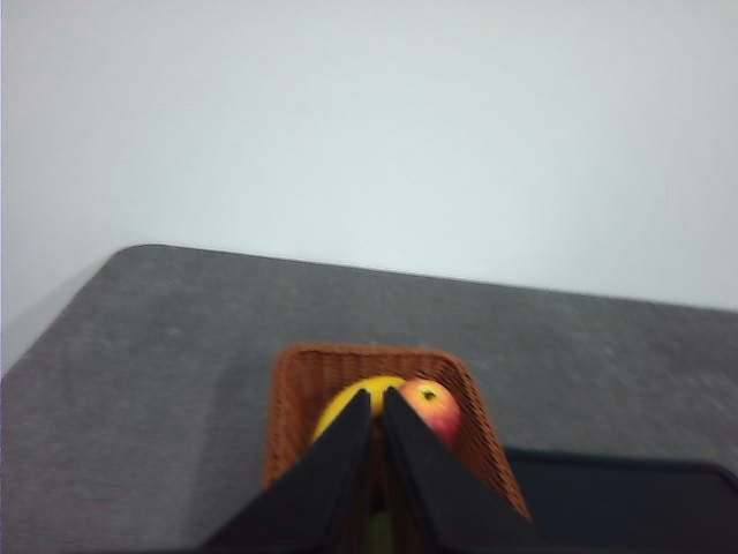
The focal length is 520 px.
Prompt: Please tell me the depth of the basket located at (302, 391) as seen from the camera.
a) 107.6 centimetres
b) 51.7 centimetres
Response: b

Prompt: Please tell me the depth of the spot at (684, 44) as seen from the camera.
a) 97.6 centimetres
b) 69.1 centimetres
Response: b

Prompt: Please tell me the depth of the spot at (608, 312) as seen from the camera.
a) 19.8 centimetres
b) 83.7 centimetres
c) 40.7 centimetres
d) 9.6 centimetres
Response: b

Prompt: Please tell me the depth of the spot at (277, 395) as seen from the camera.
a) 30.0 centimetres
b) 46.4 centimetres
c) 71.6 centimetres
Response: b

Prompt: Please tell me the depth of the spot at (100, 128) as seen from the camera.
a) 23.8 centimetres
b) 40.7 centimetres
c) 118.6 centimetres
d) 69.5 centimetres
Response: d

